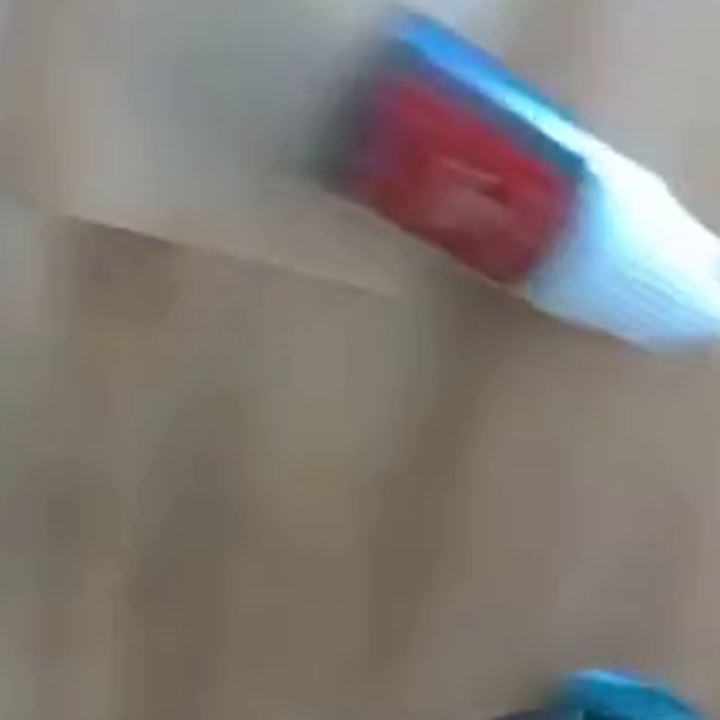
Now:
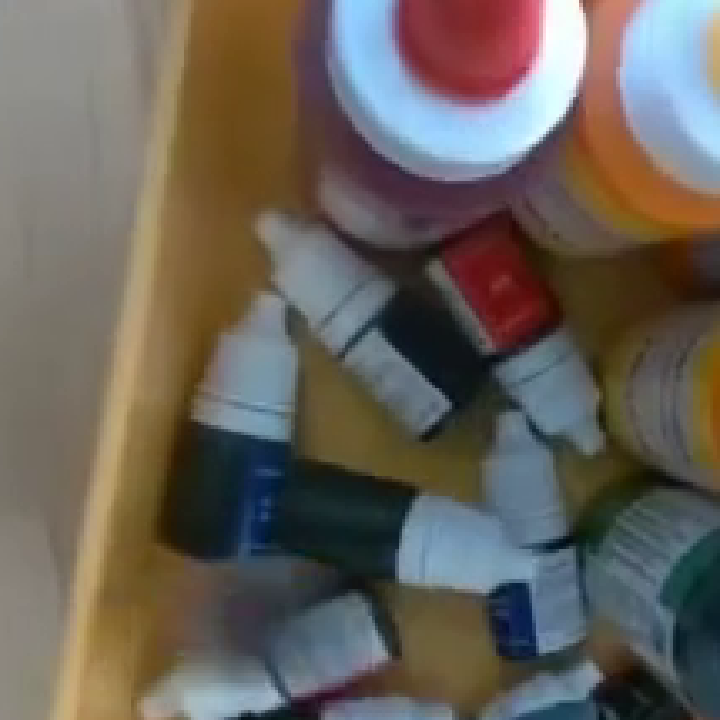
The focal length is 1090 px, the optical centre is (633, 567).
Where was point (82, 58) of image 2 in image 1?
out of view
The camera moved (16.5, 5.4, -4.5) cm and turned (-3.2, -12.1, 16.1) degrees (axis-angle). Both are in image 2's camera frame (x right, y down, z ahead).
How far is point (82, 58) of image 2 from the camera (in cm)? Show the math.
Match in image 1: out of view, so can't triangulate
Estimated depth ≈ 18.6 cm
